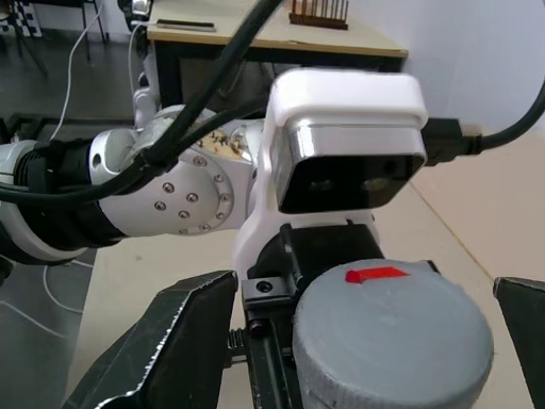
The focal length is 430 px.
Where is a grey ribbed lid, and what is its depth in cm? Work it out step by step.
Pixel: (394, 352)
Endpoints: (294, 345), (492, 345)
Size in pixels = 492 - 294 = 198 px
Real size ~ 4.3 cm
Depth = focal length * real size / size in pixels = 430 * 4.3 / 198 = 9.3 cm
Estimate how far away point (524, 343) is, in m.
0.092
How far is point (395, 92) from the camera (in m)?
0.122
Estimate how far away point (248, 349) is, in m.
0.137
